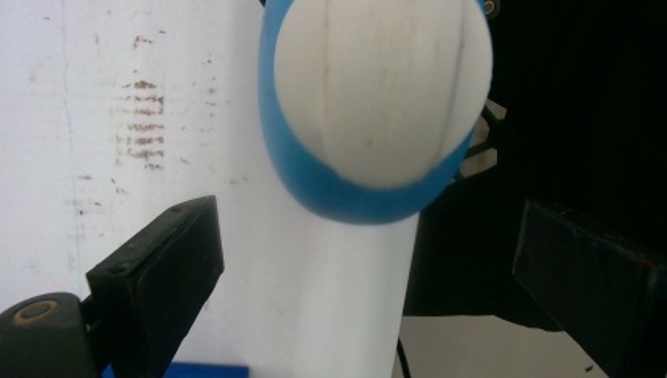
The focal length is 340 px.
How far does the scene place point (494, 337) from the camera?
4.037 feet

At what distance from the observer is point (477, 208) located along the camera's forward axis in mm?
513

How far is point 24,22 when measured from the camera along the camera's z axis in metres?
0.338

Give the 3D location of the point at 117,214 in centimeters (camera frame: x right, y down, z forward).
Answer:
(-24.2, 2.8, 37.9)

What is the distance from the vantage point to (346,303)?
1.385 ft

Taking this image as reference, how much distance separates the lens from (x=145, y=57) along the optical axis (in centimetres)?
35.2

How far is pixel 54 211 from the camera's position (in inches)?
14.67

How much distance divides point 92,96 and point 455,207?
19.47 inches

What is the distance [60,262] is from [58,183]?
0.091 metres

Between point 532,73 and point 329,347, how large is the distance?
0.438m

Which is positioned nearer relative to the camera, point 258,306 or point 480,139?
point 258,306

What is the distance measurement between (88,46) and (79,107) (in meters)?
0.063

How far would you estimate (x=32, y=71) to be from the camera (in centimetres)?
34.6

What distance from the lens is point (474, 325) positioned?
121.1 cm

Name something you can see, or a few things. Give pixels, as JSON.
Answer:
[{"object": "white cap", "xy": [378, 87]}]

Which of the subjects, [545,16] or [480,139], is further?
[480,139]

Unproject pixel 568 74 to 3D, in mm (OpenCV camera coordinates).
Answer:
(289, -142, 418)
